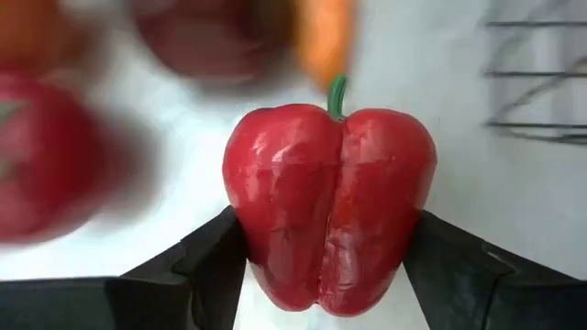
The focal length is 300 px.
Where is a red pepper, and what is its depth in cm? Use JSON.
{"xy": [328, 173], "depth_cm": 7.4}
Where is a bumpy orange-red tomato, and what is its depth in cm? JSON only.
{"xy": [41, 37], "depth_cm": 12.6}
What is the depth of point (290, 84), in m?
0.158
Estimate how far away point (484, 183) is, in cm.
14.5
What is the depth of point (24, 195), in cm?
10.0
